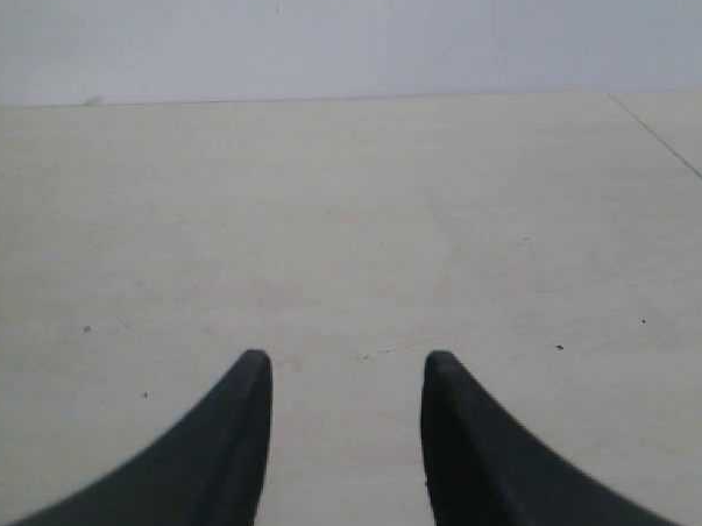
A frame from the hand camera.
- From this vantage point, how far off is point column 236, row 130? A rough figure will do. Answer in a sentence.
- Its depth is about 0.61m.
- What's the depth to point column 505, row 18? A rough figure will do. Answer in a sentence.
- That's 0.64m.
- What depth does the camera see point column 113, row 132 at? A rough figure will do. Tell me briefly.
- Estimated at 0.60m.
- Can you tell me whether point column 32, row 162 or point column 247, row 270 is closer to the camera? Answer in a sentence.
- I'd say point column 247, row 270.
